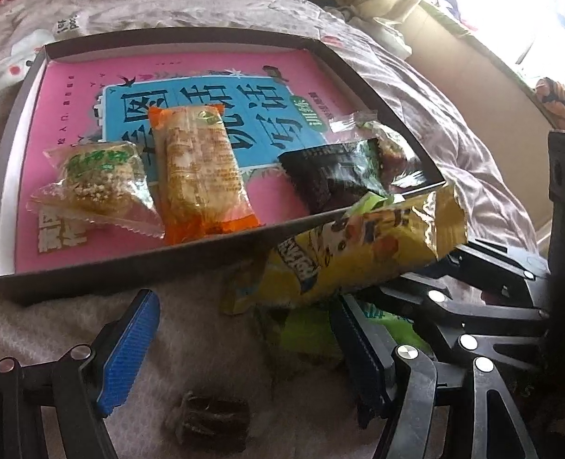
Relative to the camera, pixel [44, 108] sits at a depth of 15 centimeters.
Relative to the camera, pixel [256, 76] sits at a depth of 24 centimeters.
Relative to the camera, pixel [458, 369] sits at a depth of 7 centimeters.
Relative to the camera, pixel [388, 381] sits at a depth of 7 centimeters.
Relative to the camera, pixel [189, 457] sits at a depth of 9 centimeters.
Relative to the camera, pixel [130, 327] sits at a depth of 8 centimeters.
